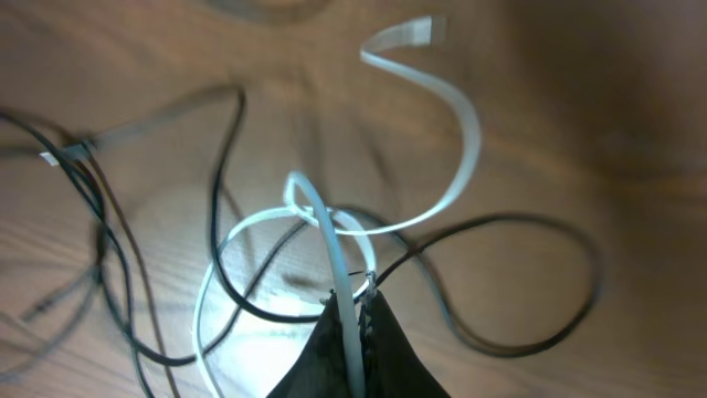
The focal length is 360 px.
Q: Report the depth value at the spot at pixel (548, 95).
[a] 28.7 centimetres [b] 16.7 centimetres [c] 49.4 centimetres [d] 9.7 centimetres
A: [a]
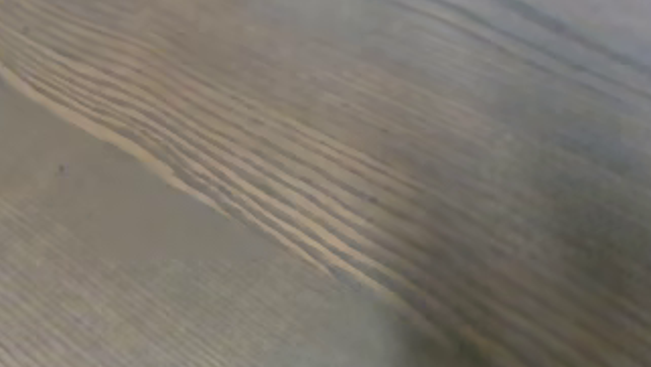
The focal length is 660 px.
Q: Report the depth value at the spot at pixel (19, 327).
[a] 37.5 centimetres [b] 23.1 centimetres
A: [a]
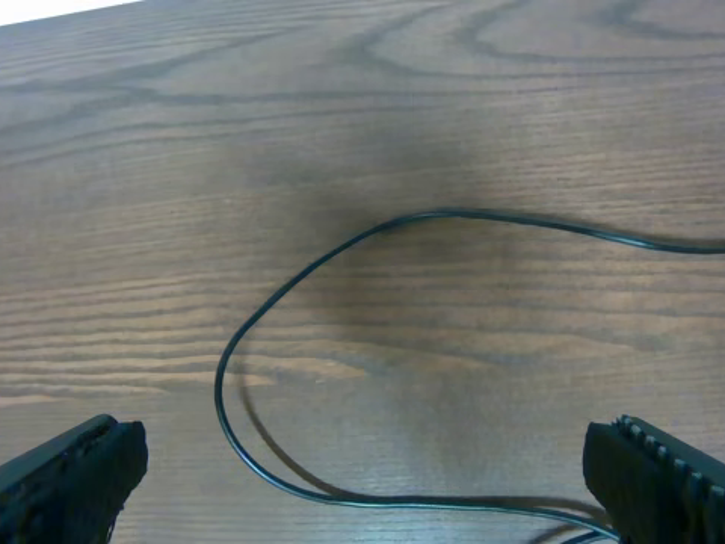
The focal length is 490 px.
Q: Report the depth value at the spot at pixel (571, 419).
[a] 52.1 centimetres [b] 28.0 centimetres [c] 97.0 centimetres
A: [b]
